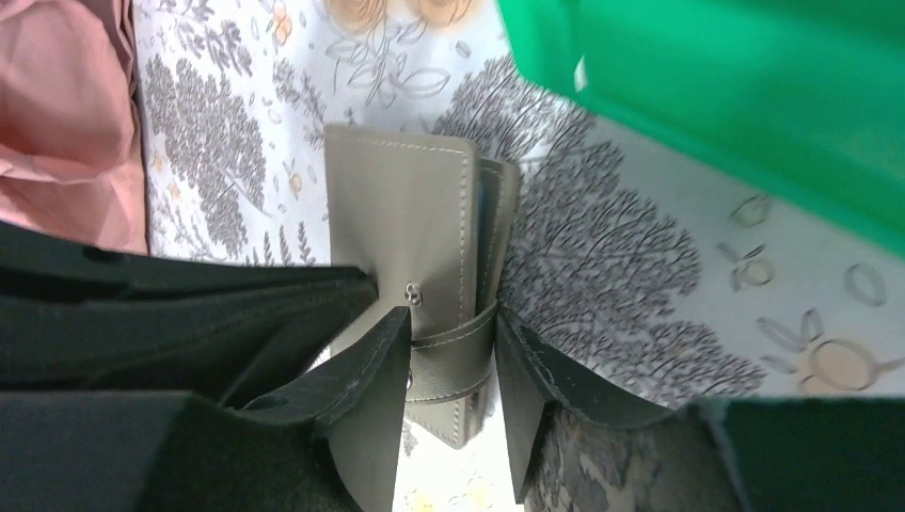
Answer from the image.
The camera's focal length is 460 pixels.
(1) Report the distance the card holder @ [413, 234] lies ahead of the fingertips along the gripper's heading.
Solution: 2.0 centimetres
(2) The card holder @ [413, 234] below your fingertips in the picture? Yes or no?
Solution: No
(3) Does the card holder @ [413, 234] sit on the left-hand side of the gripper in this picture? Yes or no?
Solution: Yes
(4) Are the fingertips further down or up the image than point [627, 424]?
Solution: Up
